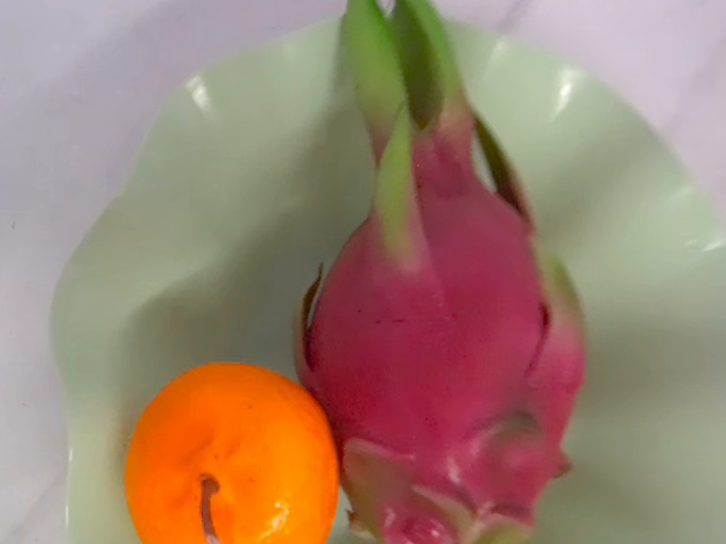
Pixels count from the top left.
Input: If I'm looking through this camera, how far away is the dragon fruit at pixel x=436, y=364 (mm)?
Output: It's about 201 mm away.
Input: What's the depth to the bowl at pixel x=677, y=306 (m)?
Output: That's 0.260 m.
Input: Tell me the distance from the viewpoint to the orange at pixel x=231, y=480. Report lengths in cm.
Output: Looks like 19.5 cm.
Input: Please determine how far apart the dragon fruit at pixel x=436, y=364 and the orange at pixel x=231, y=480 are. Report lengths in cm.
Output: About 6.3 cm apart.
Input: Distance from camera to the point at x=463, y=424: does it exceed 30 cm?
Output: No
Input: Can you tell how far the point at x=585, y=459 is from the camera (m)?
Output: It's 0.272 m away.
